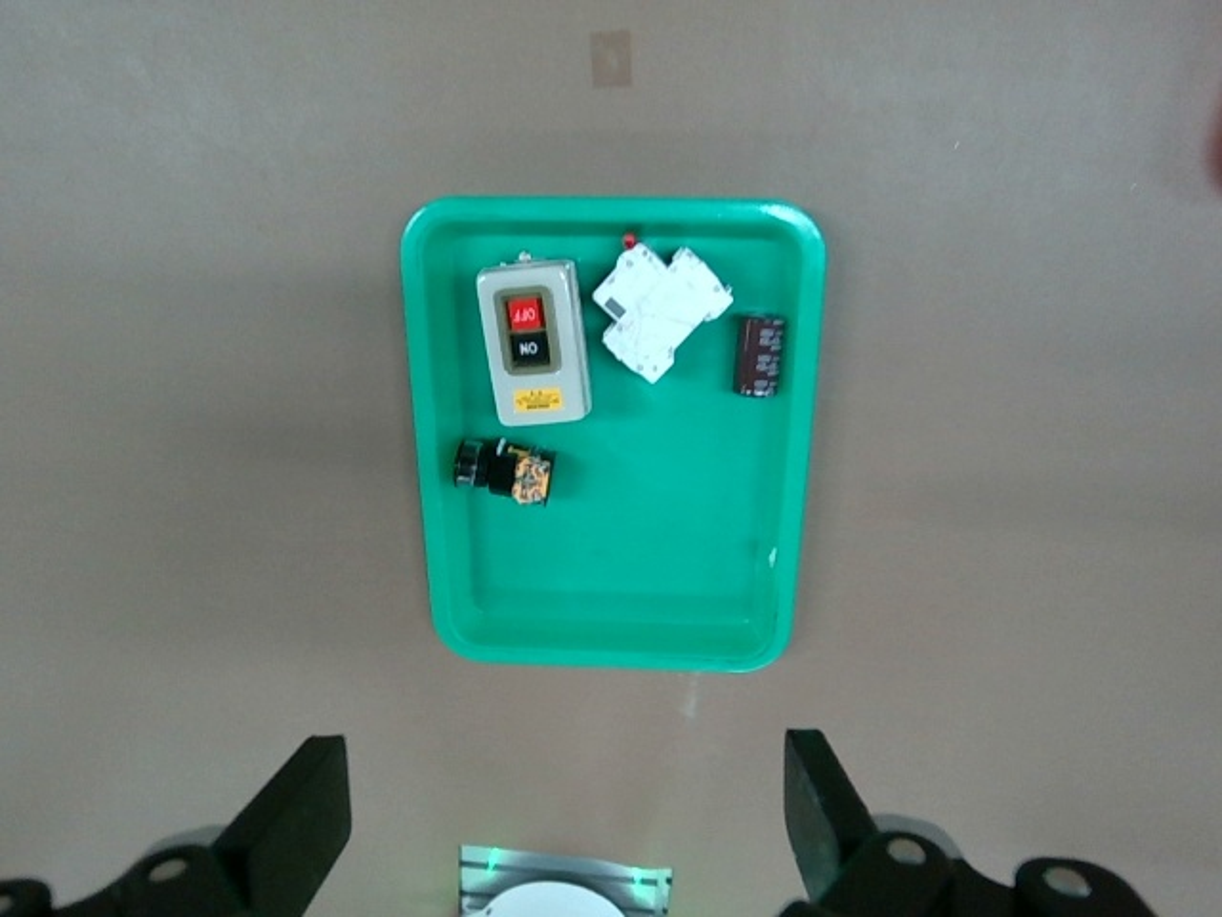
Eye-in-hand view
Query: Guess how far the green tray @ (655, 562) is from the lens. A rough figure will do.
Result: about 552 millimetres
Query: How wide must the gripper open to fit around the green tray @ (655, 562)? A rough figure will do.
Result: about 263 millimetres
